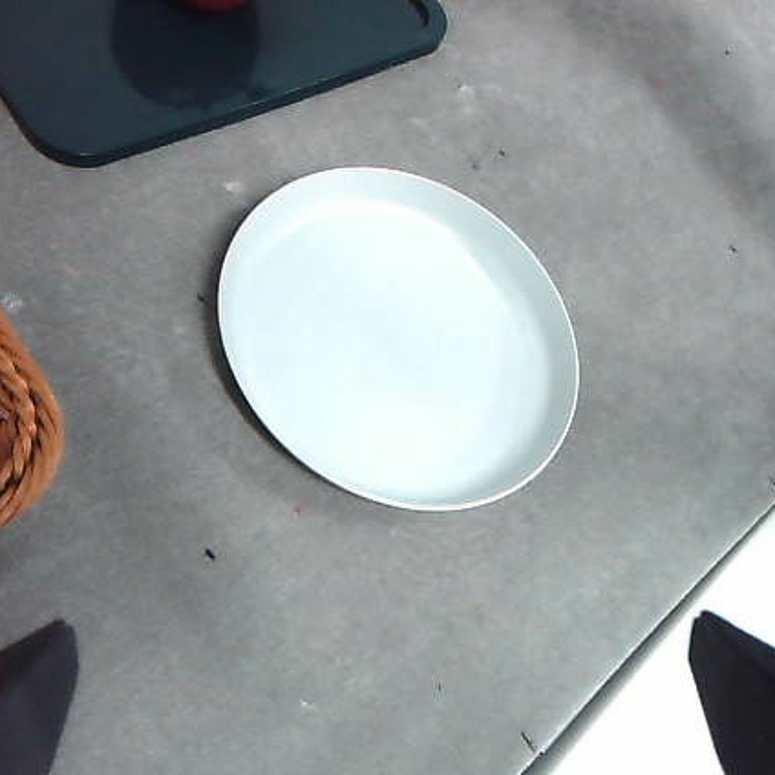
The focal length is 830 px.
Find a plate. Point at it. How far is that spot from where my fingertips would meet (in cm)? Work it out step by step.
Where the fingertips would meet: pixel (393, 639), depth ~ 12.3 cm
Plate: pixel (395, 333), depth ~ 41.9 cm
Ahead = object depth - fingertip depth = 41.9 - 12.3 = 29.6 cm
Right of the fingertips ~ 0.4 cm
Down from the fingertips ~ -8.3 cm
Distance = sqrt(ahead**2 + right**2 + down**2) = sqrt(29.6**2 + 0.4**2 + (-8.3)**2) = 30.7 cm
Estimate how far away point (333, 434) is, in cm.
38.4
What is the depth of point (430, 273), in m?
0.440
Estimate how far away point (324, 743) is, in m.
0.335
